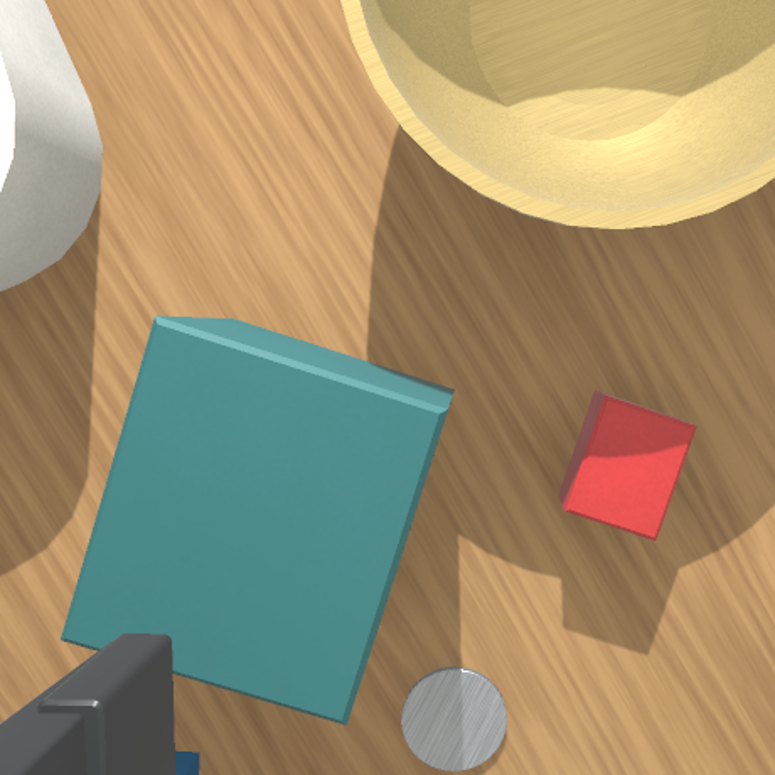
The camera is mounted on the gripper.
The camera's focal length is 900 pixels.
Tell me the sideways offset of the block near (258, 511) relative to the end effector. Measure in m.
0.04 meters to the left, roughly.
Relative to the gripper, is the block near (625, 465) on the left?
No
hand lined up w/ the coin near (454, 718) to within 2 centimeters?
No
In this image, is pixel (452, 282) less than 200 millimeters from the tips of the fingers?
Yes
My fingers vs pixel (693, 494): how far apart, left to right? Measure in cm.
Estimate: 4 centimeters to the right.
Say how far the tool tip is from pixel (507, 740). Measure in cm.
Estimated at 8 centimeters.
